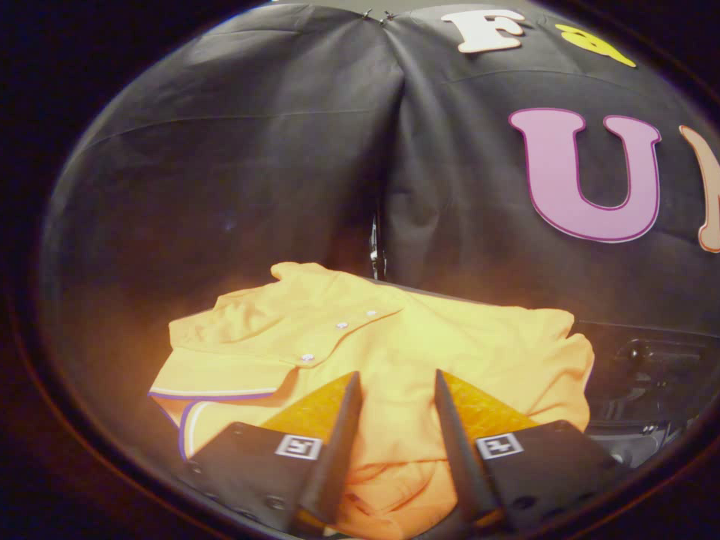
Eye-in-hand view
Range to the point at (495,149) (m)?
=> approximately 0.341 metres
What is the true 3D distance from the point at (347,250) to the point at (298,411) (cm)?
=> approximately 43.4 centimetres
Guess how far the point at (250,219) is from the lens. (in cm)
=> approximately 39.4 centimetres
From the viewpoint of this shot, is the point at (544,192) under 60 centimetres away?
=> yep
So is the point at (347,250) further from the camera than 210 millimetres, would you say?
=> yep
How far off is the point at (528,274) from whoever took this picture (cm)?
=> approximately 37.1 centimetres
